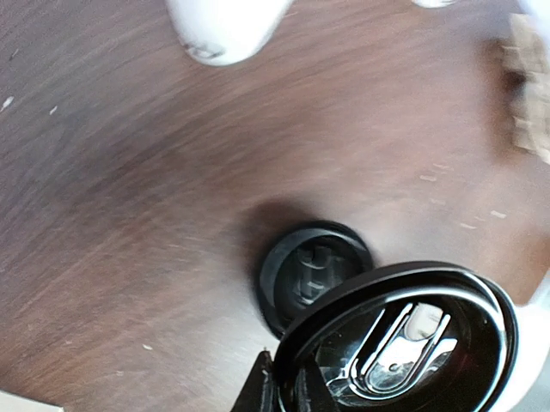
the depth at the surface at (70, 237), in inches?
6.9 inches
From the camera, how far is the surface at (362, 188), in inches?
9.0 inches
Checking: how far is the surface at (174, 303) from my camera right now, in inches?
7.8 inches
Depth comparison between the surface at (157, 376) and the surface at (496, 102): which is farther?
the surface at (496, 102)
Distance of the surface at (518, 223) from the lens, in inches?
11.2 inches
Find the distance between the surface at (496, 102) and the surface at (174, 303). Give it in inches.
15.8 inches
How far does the surface at (307, 63) lie from the point of view of this shot, in inches?
8.3 inches
